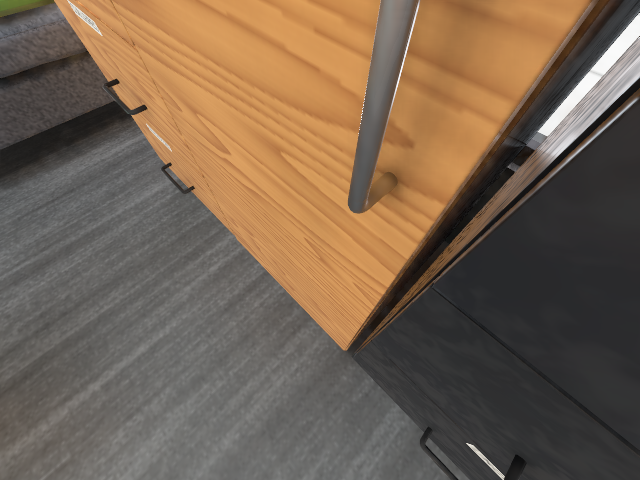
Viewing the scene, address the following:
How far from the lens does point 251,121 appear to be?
245 mm

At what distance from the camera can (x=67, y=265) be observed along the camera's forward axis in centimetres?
86.3

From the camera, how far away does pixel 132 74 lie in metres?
0.466

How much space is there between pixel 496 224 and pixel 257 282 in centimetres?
77.9

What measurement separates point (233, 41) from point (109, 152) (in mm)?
1263

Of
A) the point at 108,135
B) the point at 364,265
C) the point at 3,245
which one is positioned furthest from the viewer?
the point at 108,135

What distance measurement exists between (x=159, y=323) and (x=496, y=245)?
885 mm

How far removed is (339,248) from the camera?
11.03 inches

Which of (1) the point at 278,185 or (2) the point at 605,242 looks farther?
(1) the point at 278,185

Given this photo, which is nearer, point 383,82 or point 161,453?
point 383,82

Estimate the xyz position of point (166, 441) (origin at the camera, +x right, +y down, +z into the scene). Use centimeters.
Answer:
(-37.0, 48.6, 64.1)

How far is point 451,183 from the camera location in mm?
130

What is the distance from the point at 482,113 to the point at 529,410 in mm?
233

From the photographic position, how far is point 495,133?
0.102 meters

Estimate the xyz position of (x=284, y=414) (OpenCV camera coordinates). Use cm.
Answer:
(-9.0, 44.0, 67.1)

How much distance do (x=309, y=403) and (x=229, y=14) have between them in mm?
763

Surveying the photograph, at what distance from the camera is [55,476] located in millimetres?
607

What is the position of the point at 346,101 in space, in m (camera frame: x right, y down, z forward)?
(0.015, -0.076, 0.146)

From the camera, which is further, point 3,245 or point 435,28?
point 3,245

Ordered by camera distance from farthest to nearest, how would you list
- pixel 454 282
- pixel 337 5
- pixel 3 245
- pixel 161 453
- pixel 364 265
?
pixel 3 245 > pixel 161 453 > pixel 364 265 > pixel 454 282 > pixel 337 5

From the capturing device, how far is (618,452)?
16.3 cm

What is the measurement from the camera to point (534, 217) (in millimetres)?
111

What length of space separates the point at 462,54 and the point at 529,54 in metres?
0.021
